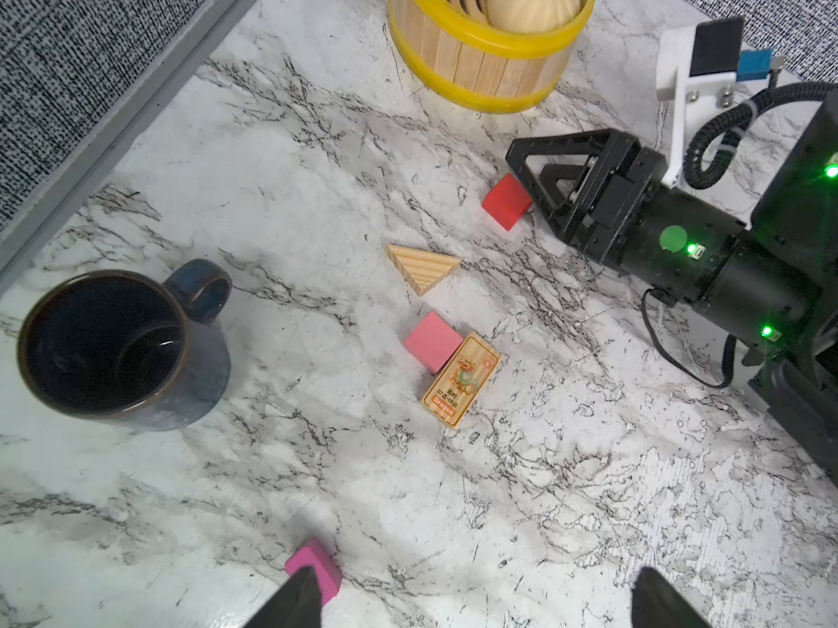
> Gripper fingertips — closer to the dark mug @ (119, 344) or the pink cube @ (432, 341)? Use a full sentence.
If you compare the dark mug @ (119, 344) and the pink cube @ (432, 341), the one nearest the gripper jaws is the pink cube.
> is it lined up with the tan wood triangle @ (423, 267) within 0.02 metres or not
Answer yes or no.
no
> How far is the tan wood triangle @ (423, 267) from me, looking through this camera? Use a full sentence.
The tan wood triangle @ (423, 267) is at a depth of 0.298 metres.
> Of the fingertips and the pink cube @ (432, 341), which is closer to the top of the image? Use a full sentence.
The pink cube @ (432, 341) is closer to the top edge than the fingertips.
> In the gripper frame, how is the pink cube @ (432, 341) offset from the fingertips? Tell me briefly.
You'd move 0.025 metres left, 0.035 metres down and 0.199 metres forward.
